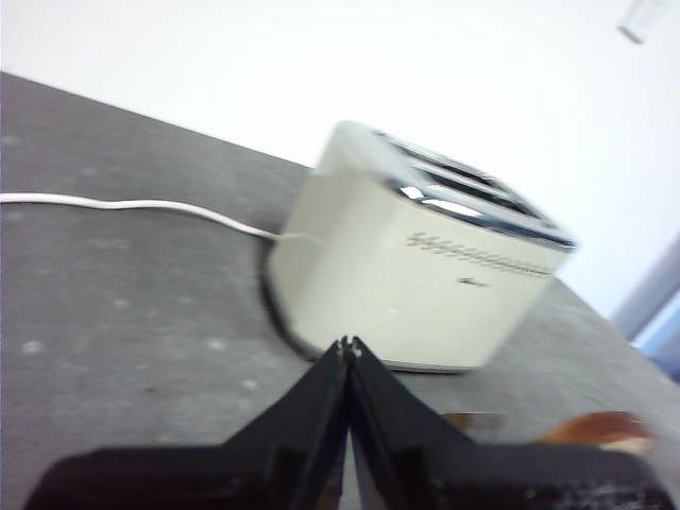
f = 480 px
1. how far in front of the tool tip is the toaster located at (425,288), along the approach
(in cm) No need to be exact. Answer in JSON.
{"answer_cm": 24}
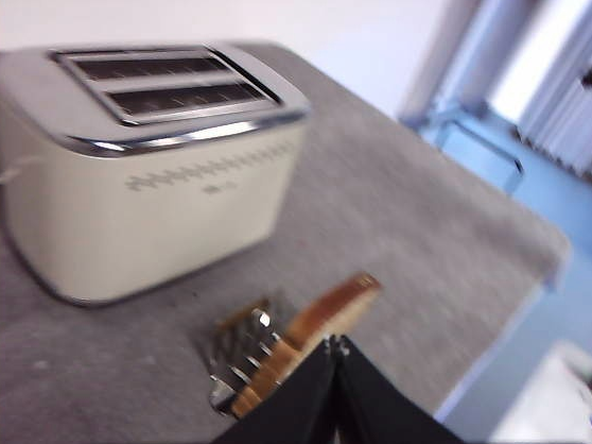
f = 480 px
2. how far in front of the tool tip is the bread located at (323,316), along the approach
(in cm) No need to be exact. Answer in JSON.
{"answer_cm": 17}
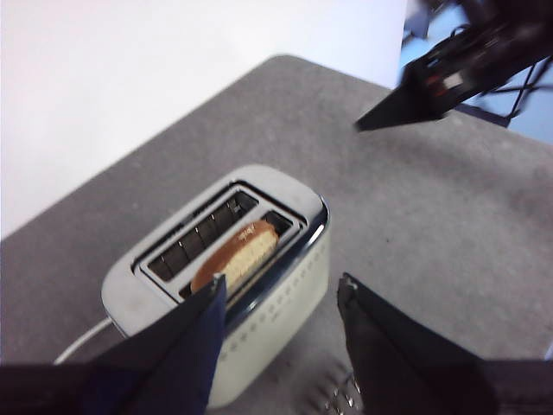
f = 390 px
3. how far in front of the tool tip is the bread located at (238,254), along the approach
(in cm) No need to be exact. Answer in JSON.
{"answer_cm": 21}
